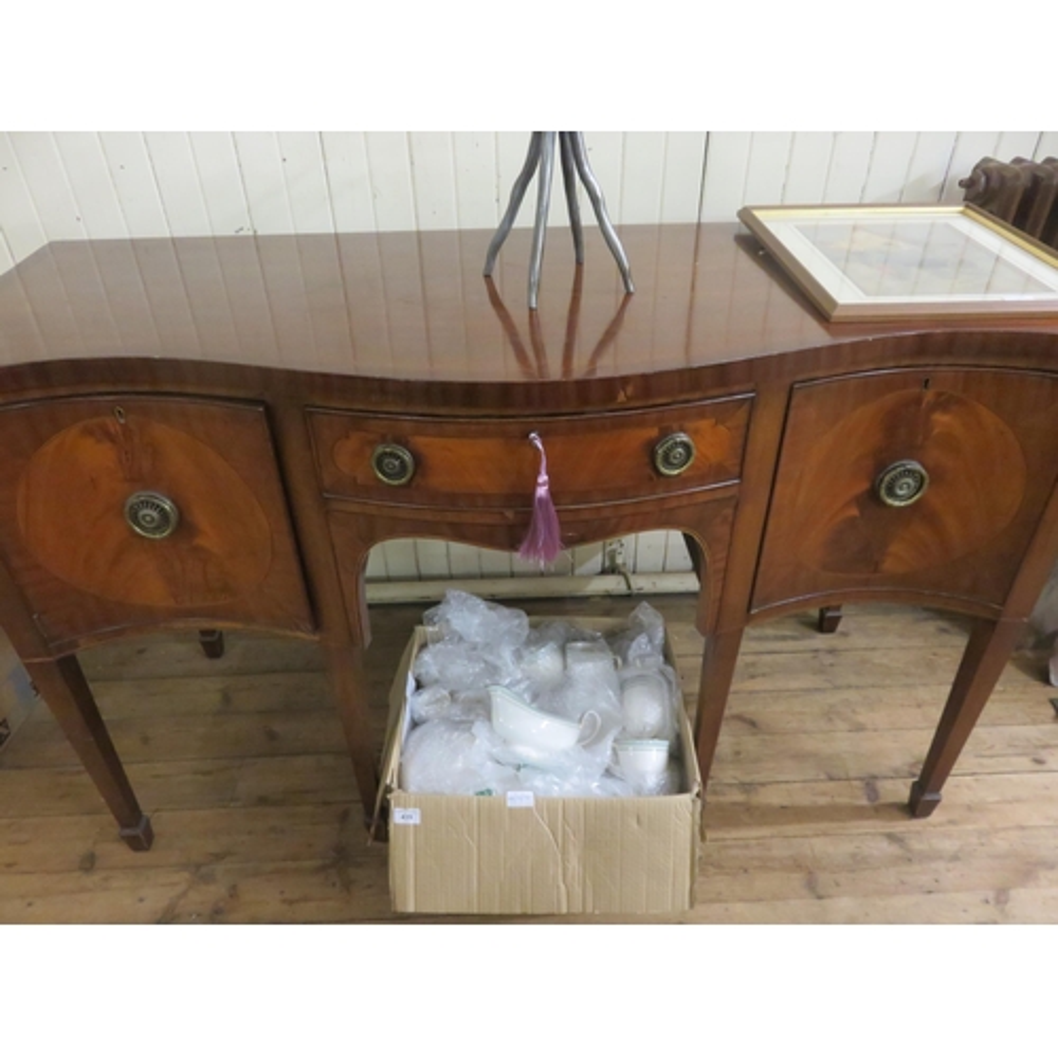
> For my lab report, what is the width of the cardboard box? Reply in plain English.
Somewhere near 1.4 feet.
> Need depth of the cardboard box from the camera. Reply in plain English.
Its depth is about 5.4 feet.
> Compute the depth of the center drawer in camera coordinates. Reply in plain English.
4.5 feet.
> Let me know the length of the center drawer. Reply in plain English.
It comes to about 1.7 feet.
